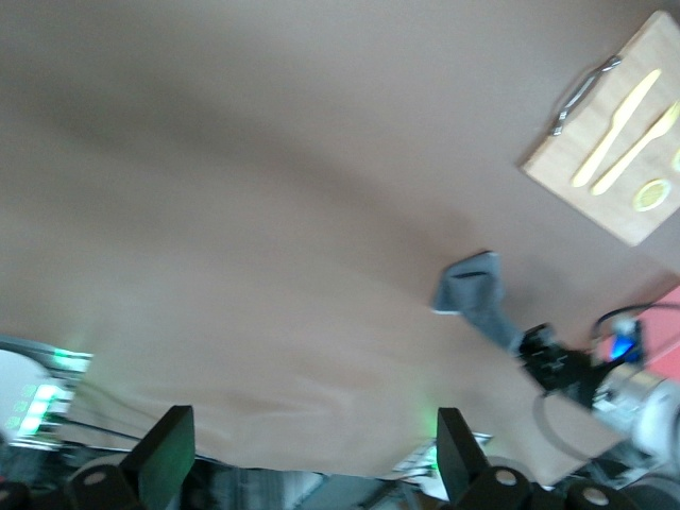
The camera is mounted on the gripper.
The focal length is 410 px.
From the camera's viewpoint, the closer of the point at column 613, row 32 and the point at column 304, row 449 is the point at column 613, row 32.
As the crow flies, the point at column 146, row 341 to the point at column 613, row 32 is 787mm.
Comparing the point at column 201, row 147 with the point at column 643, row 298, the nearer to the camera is the point at column 201, row 147.
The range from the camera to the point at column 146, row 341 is 656mm.
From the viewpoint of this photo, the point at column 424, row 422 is 1023mm away.
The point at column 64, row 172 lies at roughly 470mm from the camera.
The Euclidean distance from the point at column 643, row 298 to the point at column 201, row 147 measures 948mm.
